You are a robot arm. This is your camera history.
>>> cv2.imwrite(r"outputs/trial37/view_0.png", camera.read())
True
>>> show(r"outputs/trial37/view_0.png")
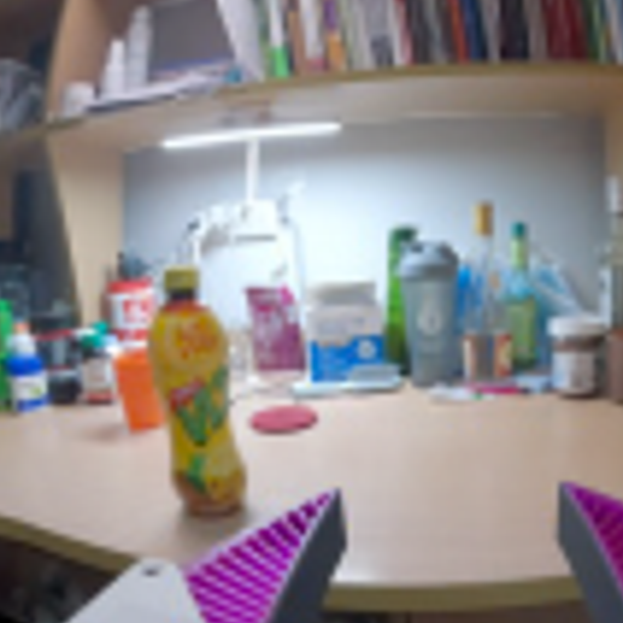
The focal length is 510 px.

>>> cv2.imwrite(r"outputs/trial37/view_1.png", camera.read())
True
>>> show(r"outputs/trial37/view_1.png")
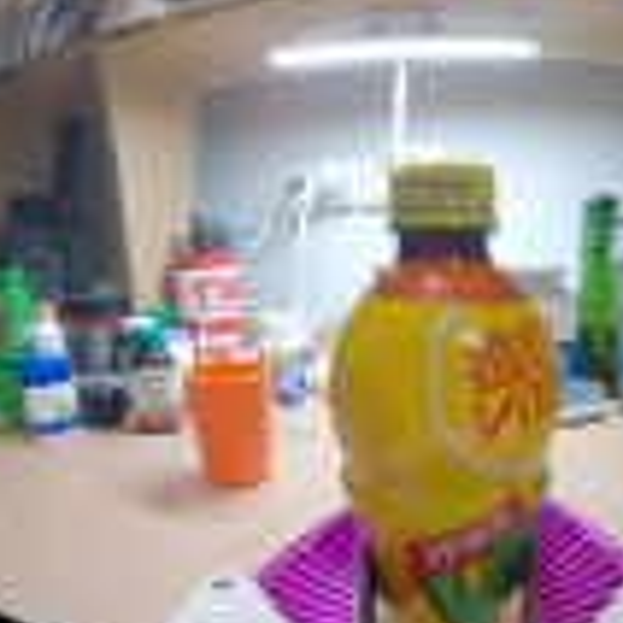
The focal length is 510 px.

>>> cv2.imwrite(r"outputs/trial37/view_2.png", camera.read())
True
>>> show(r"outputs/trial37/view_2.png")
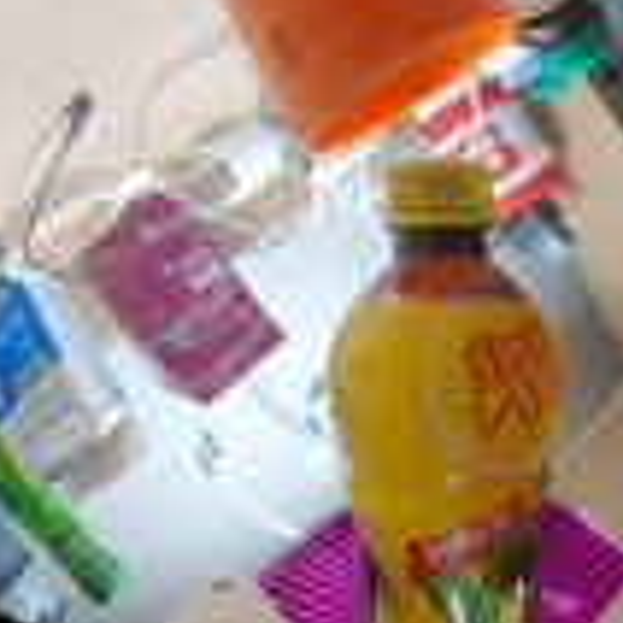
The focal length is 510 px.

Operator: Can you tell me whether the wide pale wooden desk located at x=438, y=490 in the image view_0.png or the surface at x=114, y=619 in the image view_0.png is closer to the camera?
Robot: surface at x=114, y=619 in the image view_0.png
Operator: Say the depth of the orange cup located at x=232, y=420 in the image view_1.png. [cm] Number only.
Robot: 39.0
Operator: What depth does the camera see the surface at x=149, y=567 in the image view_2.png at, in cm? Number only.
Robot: 56.8
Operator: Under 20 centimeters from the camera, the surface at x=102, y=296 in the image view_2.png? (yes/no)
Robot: no
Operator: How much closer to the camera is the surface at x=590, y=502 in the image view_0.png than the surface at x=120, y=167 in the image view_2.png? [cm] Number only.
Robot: 19.5
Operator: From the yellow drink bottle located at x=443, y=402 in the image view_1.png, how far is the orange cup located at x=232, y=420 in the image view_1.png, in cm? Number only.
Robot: 31.6
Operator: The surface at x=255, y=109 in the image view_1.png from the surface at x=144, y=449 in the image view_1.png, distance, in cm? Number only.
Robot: 61.4
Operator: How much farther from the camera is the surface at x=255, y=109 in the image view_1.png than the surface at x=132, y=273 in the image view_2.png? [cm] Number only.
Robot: 47.2
